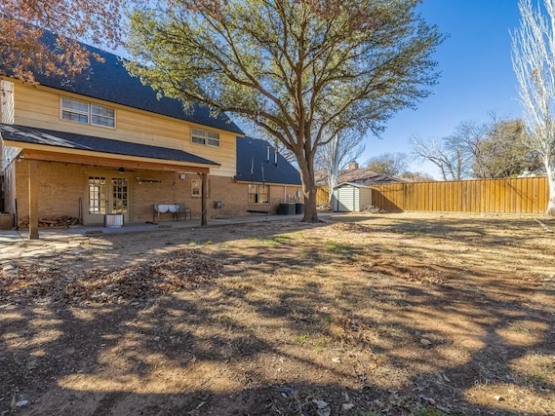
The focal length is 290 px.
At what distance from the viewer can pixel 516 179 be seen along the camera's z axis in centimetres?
1742

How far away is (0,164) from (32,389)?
671 inches

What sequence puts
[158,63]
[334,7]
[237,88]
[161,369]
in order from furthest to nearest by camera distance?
1. [237,88]
2. [158,63]
3. [334,7]
4. [161,369]

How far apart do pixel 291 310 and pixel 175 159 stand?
30.5 feet

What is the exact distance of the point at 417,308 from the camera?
3388mm

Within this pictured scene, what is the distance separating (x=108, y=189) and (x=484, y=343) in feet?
42.0

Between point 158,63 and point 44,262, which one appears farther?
point 158,63

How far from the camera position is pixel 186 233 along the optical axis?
9899 mm

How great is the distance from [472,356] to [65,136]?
11893mm

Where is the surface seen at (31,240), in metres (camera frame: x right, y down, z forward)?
(-6.59, 0.86, 8.13)

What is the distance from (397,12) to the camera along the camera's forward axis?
9.68 meters

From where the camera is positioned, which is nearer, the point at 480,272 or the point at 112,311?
the point at 112,311

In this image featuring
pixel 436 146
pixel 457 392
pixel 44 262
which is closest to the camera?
pixel 457 392

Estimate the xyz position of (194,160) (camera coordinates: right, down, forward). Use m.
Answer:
(-3.38, -1.97, 12.14)

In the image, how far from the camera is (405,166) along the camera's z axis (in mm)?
44271

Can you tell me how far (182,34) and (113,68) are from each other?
5.64 meters

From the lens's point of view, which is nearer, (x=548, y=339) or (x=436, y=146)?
(x=548, y=339)

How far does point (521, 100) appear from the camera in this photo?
1656 centimetres

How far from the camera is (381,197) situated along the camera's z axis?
24.0 m

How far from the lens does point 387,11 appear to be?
9.47 m

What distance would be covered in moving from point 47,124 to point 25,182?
208 centimetres

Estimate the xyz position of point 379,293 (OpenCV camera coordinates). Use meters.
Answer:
(1.39, 1.16, 3.89)

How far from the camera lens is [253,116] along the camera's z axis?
13.4 m
